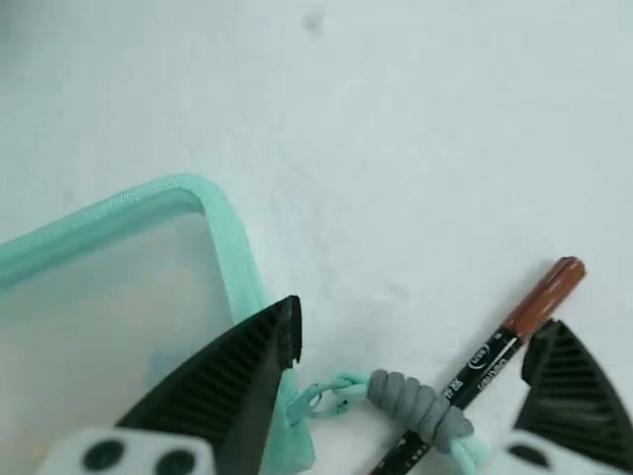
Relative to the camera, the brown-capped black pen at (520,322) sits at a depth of 18 cm.
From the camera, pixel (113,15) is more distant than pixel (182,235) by 4 cm.
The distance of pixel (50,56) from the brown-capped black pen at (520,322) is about 29 cm.
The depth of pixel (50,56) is 26 cm.
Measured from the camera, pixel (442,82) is 23 cm away.
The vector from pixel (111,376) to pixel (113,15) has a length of 20 cm.
